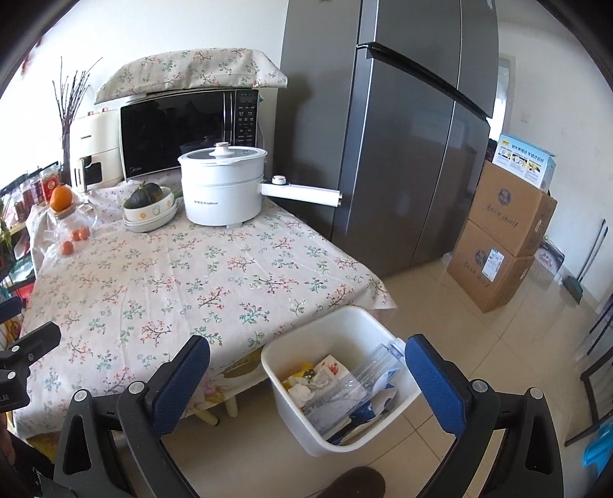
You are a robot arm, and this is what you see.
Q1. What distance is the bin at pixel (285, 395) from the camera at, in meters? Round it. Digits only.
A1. 0.30

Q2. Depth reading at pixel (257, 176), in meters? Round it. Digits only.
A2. 0.54

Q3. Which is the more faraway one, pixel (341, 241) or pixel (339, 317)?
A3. pixel (341, 241)

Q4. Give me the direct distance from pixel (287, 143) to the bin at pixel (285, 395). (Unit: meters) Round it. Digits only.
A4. 0.89

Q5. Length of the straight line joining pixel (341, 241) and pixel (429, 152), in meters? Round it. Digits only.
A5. 0.44

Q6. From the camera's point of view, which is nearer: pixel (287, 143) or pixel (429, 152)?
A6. pixel (429, 152)

